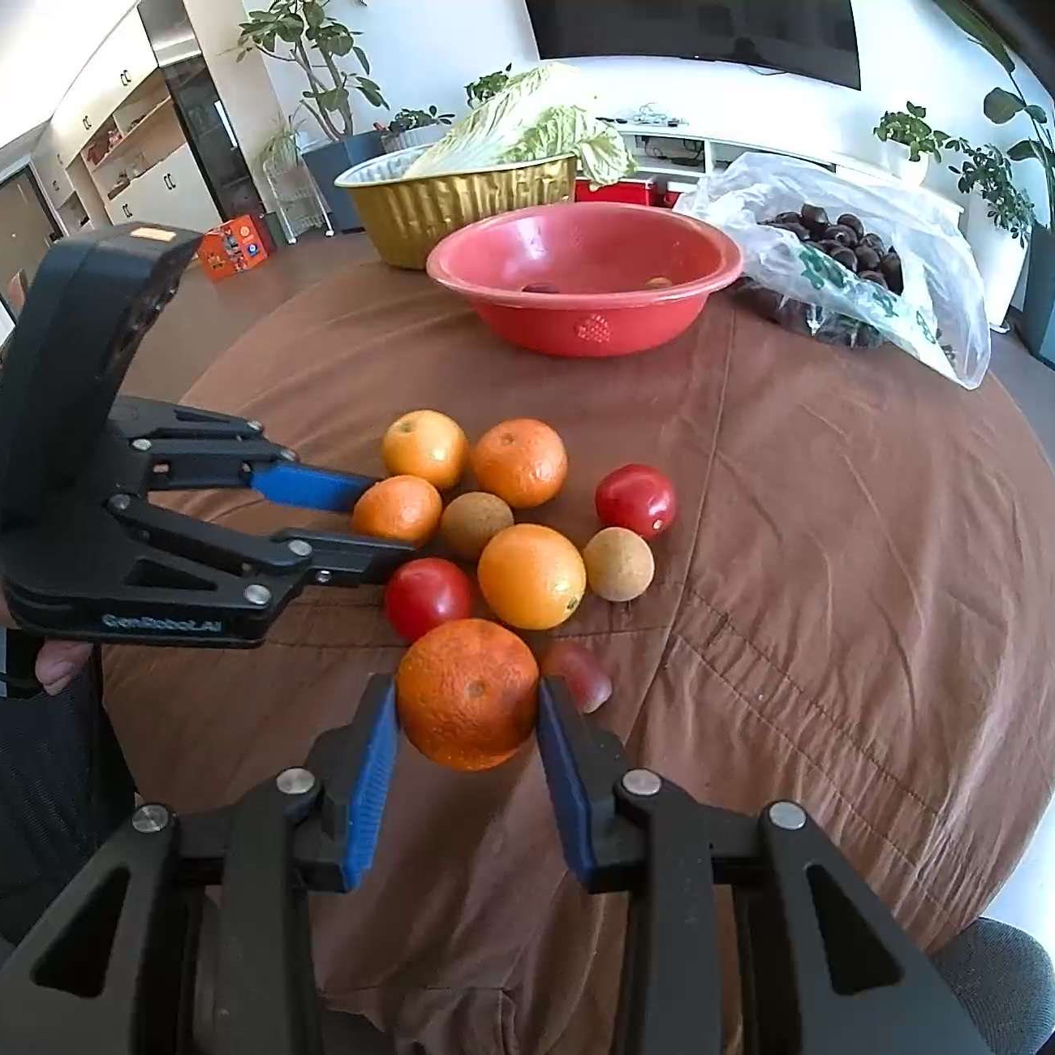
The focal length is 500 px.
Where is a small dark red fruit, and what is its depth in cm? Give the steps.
Position in the image: (425, 591)
Edges: (386, 612), (466, 576)
Size in the image = sqrt((466 - 386)^2 + (612 - 576)^2) = 88 px
Actual size: about 3.0 cm
Depth = focal length * actual size / size in the image = 500 * 3.0 / 88 = 17.0 cm
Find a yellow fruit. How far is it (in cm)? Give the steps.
Position in the image: (475, 518)
Edges: (448, 545), (498, 498)
Size in the image = sqrt((498 - 448)^2 + (545 - 498)^2) = 69 px
Actual size: about 2.6 cm
Depth = focal length * actual size / size in the image = 500 * 2.6 / 69 = 18.8 cm
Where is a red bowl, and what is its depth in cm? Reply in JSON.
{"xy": [596, 251], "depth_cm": 31.5}
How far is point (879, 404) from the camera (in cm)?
20.5
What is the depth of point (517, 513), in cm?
20.8
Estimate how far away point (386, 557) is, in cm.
17.9
